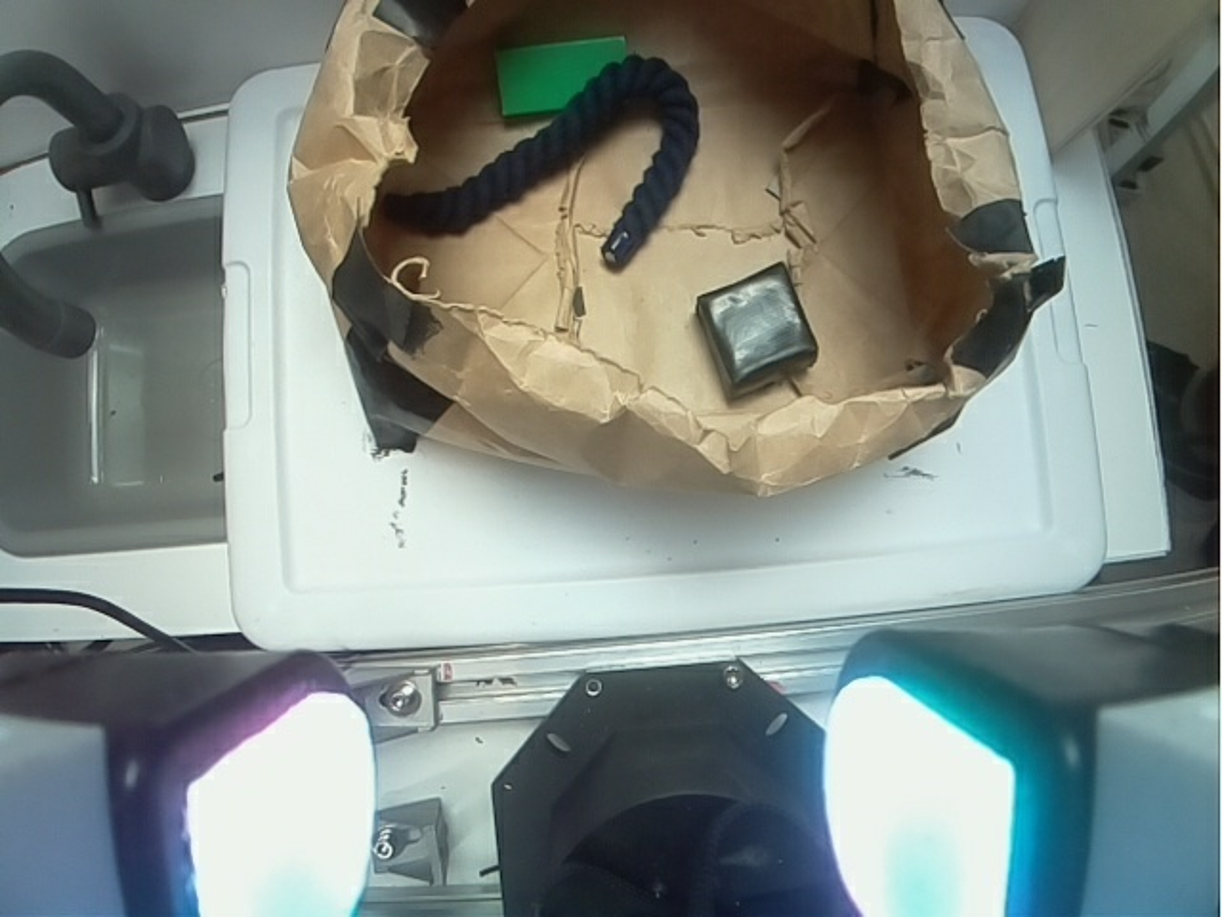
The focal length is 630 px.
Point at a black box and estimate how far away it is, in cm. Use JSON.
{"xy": [755, 333], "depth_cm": 27.4}
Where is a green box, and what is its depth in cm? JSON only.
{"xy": [558, 71], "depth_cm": 29.2}
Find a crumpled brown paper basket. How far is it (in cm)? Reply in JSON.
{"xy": [631, 411], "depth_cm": 17.5}
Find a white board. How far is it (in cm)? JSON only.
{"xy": [631, 554], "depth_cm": 29.1}
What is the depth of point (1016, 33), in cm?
30.1
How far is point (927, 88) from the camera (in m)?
0.20
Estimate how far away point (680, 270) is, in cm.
30.4
